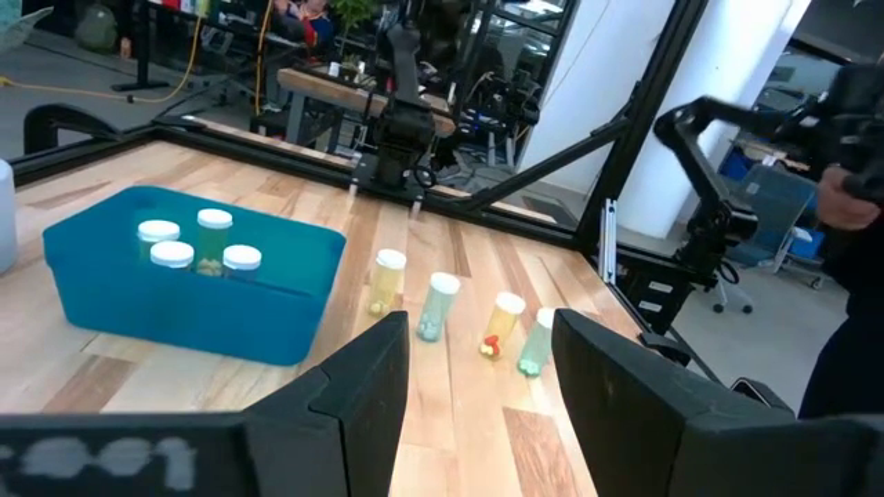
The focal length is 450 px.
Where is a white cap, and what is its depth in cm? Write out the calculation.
Pixel: (241, 254)
Edge pixels: (223, 257), (260, 257)
Apparent size = 260 - 223 = 37 px
Physical size ≈ 2.6 cm
Depth = focal length * physical size / apparent size = 450 * 2.6 / 37 = 31.6 cm
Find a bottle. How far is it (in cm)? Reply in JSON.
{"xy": [213, 218], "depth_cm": 38.2}
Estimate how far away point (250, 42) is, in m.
4.318
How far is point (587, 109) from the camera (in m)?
3.768
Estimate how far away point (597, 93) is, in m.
3.712
